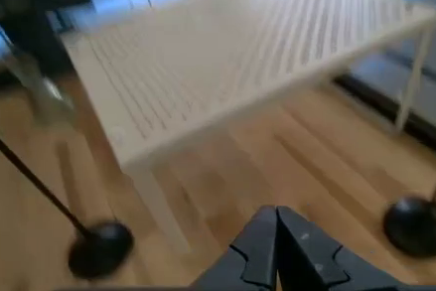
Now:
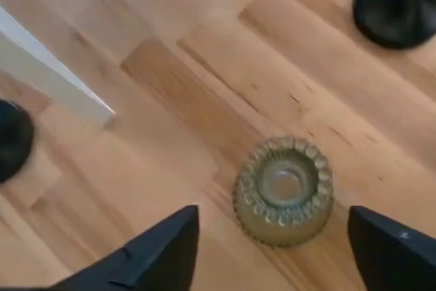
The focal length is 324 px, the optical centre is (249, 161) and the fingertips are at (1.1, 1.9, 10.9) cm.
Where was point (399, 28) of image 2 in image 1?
[418, 242]
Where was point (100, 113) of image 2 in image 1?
[181, 247]
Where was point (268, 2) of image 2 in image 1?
[322, 204]
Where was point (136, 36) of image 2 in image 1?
[224, 204]
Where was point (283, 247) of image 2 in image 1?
out of view
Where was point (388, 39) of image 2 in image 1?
[409, 248]
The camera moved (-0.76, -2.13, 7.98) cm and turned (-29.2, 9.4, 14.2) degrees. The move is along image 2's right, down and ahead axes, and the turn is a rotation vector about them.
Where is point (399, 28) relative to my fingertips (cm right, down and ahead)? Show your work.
In image 1: (418, 242)
Lens distortion: small
With the camera's turn undone = (418, 242) rotated by (29.2, -9.4, -14.2) degrees = (353, 38)
Shift in x = 353 - 399 = -46 px
Pixels from centre = 353 - 249 = 104 px
Depth = (focal length * move right - pixels from centre * move ahead) / shift = (324 * (-0.76) - 104 * 7.98) / (-46) = (-246.24 - 829.92) / (-46) = -1076.16 / (-46) = 23.4 cm
Right of the camera ~ 11.0 cm
Down from the camera ~ -9.8 cm
From the fingertips = (right, down, depth) - fingertips = (11.0, -9.8, 23.4) - (1.1, 1.9, 10.9) = (9.9, -11.7, 12.5) cm
Between the fingers? no
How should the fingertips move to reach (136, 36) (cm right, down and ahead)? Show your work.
In image 1: (224, 204)
Lens distortion: small, but the point shifts too little to triangulate reliably
Depth by eye ~ 26.0 cm
Right of the camera ~ -9.1 cm
Down from the camera ~ -10.2 cm
From the fingertips = (right, down, depth) - fingertips = (-9.1, -10.2, 26.0) - (1.1, 1.9, 10.9) = (-10.2, -12.1, 15.1) cm
Between the fingers? no
